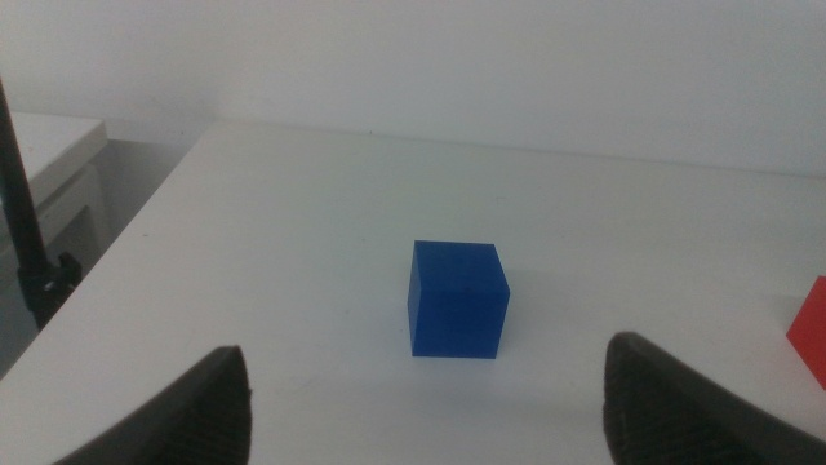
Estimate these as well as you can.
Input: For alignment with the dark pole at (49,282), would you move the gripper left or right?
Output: left
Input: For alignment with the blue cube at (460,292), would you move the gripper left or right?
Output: right
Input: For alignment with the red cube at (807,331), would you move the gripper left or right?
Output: right
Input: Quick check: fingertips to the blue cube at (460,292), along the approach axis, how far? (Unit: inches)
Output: about 7.1 in
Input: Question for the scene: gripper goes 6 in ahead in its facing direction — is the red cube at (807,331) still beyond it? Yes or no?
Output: yes
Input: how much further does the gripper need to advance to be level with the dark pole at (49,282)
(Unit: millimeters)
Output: about 317 mm
